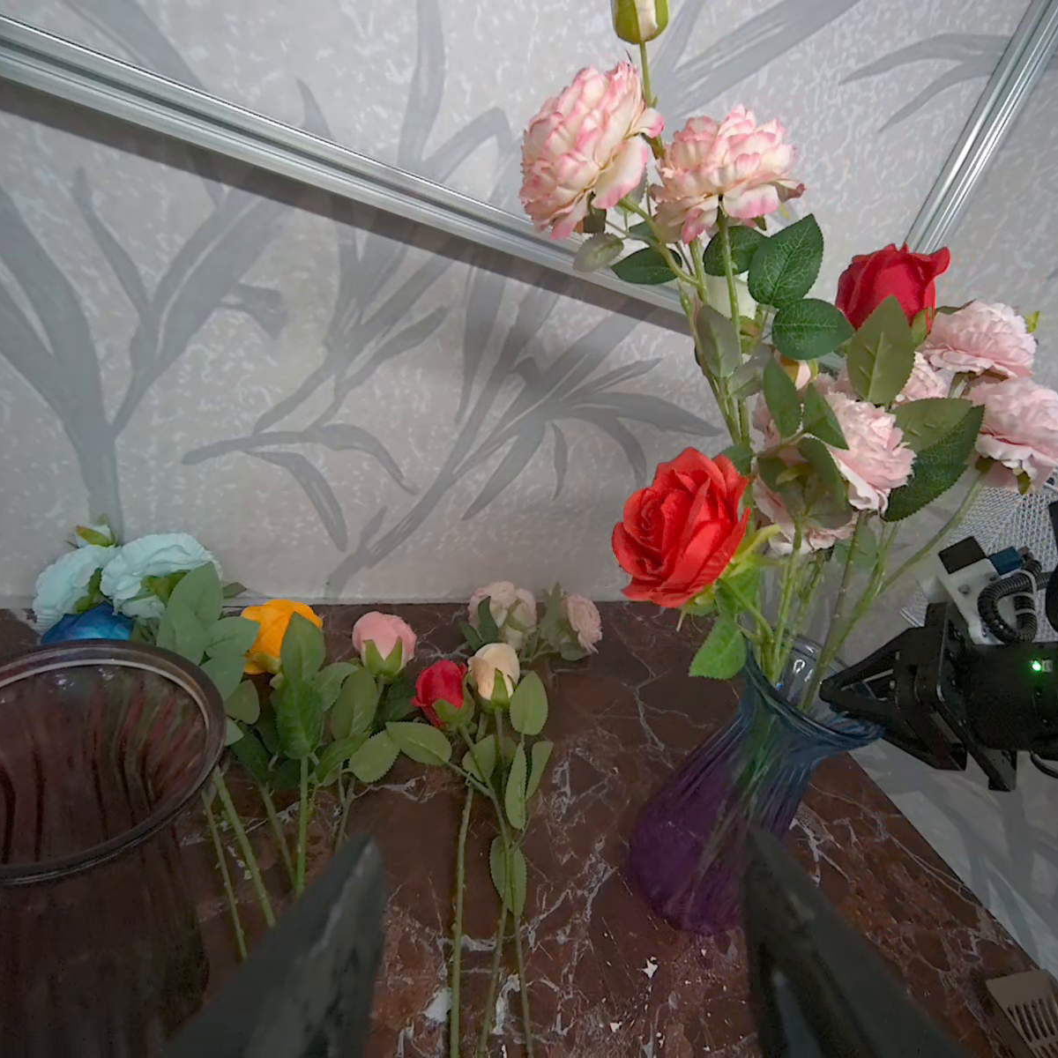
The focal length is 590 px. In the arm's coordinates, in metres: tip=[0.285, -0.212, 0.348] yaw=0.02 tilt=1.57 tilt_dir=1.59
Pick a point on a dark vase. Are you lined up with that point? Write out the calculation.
Dark vase: pixel (735, 787)
Where the gripper would land, going straight down: below the picture
Offset right in the picture ≈ 0.215 m
Offset up in the picture ≈ 0.243 m
Picture right, in the arm's axes = (cos(yaw), sin(yaw)) = (cos(0.02), sin(0.02)) = (1.000, 0.020)
Picture up, in the arm's axes = (-sin(yaw), cos(yaw)) = (-0.020, 1.000)
Move = offset right × picture right + offset up × picture up = 0.215 × (1.000, 0.020) + 0.243 × (-0.020, 1.000) = (0.210, 0.247) m
Target = tip + move = (0.285, -0.212) + (0.210, 0.247) = (0.495, 0.035) m
Length of the move = √(0.210² + 0.247²) = 0.324 m
Lined up (within 0.02 m)? 0.324 ≥ 0.02, so no
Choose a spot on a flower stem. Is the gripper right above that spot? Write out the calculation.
Flower stem: pixel (242, 839)
Where the gripper would land, going straight down: below the picture
Offset right in the picture ≈ -0.103 m
Offset up in the picture ≈ 0.213 m
Picture right, in the arm's axes = (cos(yaw), sin(yaw)) = (cos(0.02), sin(0.02)) = (1.000, 0.020)
Picture up, in the arm's axes = (-sin(yaw), cos(yaw)) = (-0.020, 1.000)
Move = offset right × picture right + offset up × picture up = -0.103 × (1.000, 0.020) + 0.213 × (-0.020, 1.000) = (-0.107, 0.211) m
Target = tip + move = (0.285, -0.212) + (-0.107, 0.211) = (0.178, -0.001) m
Length of the move = √((-0.107)² + 0.211²) = 0.237 m
Lined up (within 0.02 m)? 0.237 ≥ 0.02, so no
